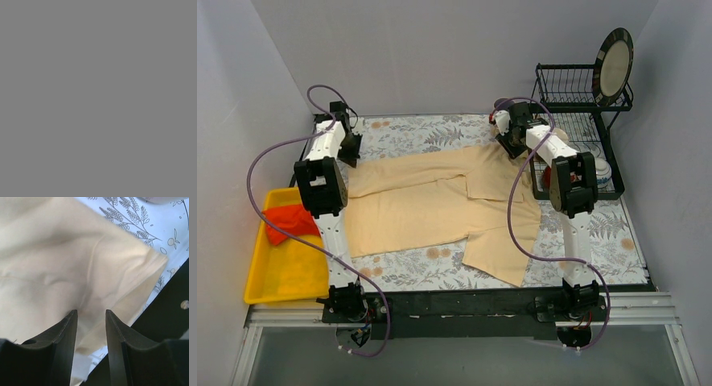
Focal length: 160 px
Check: the spot at pixel <50, 311> nearer than 320 millimetres to camera? (yes/no)

Yes

What depth would a depth sensor at the camera report for the t-shirt at <26, 256>?

Around 136 millimetres.

Which one's further back, the spot at pixel <121, 302> or the spot at pixel <21, 284>?

It's the spot at pixel <121, 302>.

